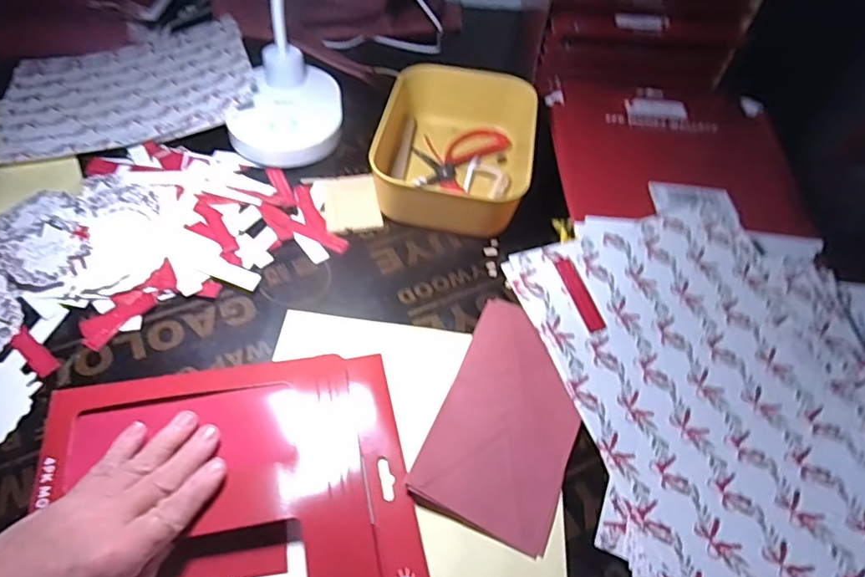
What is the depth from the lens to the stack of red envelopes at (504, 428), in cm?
38.0
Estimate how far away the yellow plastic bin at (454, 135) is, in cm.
52.3
